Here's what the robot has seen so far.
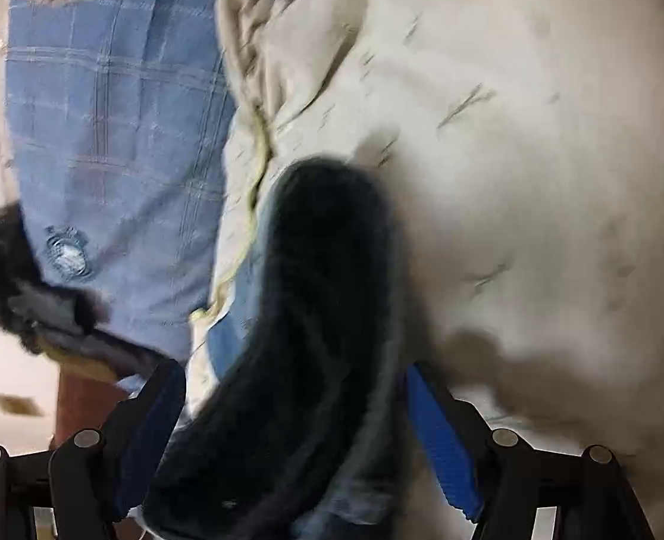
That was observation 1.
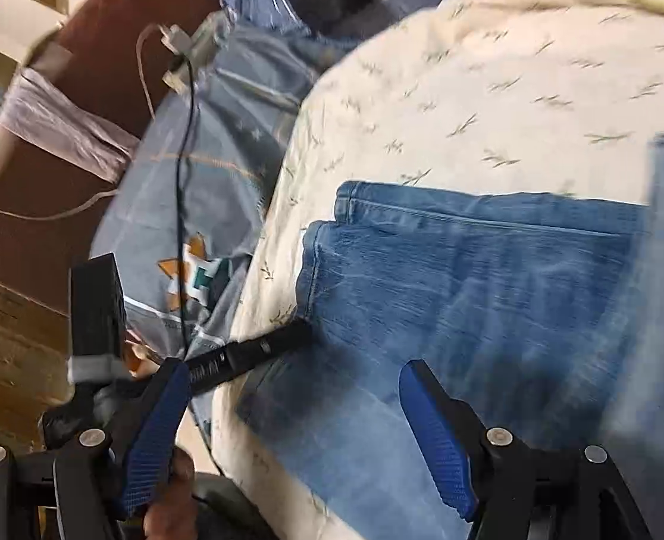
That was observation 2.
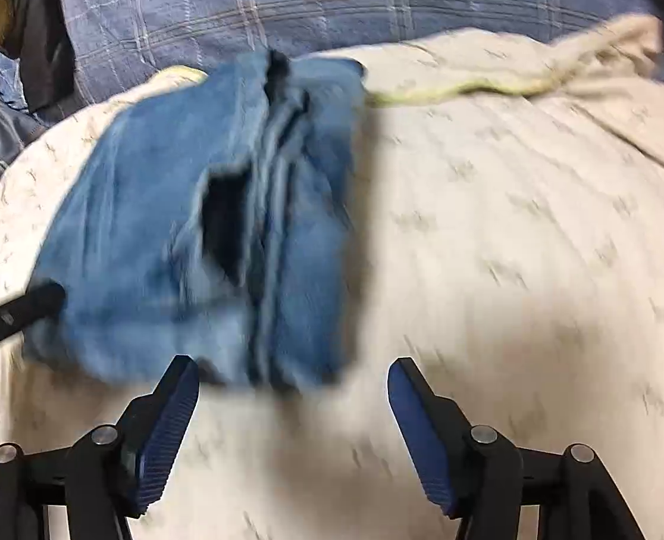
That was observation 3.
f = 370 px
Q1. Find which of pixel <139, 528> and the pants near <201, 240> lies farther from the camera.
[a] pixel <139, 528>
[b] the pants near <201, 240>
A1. a

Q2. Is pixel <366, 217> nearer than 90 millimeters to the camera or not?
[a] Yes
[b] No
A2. b

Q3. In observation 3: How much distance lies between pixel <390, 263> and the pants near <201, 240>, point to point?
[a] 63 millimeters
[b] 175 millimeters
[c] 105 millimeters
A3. c

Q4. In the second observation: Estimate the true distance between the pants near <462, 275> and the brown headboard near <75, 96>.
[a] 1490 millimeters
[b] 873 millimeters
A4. b

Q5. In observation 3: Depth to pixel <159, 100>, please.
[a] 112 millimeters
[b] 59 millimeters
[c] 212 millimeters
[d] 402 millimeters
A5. c

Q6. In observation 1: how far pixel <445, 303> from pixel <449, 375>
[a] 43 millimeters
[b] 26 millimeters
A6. b

